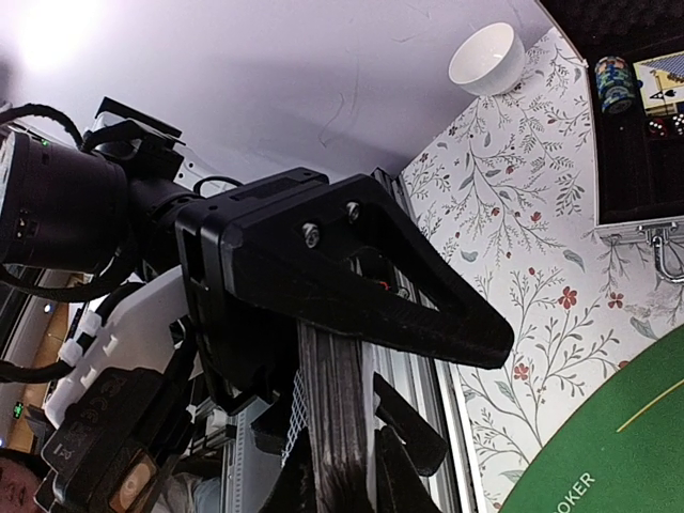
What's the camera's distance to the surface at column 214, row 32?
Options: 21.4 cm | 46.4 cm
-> 46.4 cm
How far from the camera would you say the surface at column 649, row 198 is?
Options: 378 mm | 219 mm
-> 219 mm
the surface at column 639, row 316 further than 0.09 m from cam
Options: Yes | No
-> Yes
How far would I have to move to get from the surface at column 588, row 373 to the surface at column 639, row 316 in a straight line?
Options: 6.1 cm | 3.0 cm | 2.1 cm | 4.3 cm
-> 6.1 cm
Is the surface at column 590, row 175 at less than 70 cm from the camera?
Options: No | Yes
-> Yes
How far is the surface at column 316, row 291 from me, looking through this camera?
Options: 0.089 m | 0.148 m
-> 0.089 m
